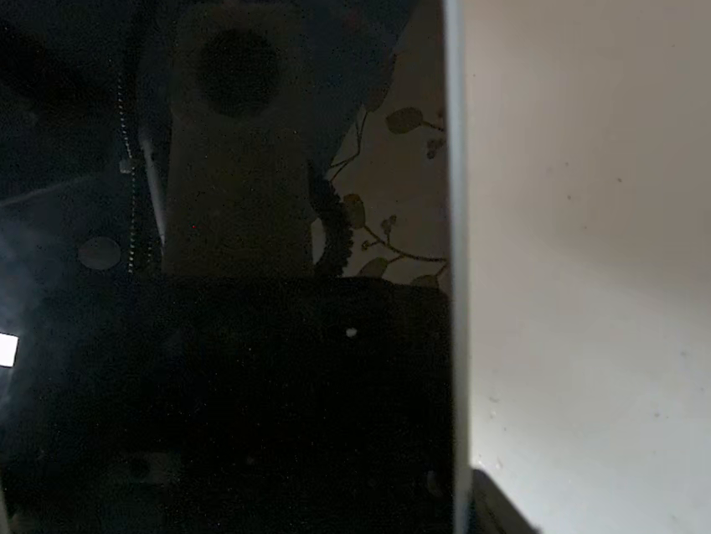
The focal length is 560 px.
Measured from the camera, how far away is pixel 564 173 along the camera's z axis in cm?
19.3

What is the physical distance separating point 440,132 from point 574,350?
136 millimetres

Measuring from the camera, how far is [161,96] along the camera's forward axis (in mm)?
73

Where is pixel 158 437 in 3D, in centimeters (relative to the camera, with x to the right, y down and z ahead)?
(-3.1, 2.5, 8.7)

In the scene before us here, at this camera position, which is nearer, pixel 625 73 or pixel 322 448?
pixel 322 448

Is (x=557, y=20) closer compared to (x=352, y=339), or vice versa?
(x=352, y=339)

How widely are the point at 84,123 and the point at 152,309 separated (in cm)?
2.8

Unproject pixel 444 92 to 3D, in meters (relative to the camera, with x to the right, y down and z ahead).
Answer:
(0.011, -0.022, 0.079)

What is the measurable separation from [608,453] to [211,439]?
0.150 meters

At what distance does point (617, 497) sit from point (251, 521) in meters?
0.145

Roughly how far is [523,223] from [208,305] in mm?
136

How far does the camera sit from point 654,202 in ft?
0.629

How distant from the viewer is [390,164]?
0.267 ft

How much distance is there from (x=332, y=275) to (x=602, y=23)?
0.147 meters

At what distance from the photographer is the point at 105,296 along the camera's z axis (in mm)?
80

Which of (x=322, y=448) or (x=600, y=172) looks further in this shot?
(x=600, y=172)

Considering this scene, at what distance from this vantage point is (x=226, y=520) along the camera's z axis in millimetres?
92

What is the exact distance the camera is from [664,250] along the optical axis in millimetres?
193

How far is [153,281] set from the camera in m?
0.081

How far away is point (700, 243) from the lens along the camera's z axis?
0.192 meters

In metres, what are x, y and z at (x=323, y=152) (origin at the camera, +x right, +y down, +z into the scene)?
(-0.005, -0.015, 0.080)
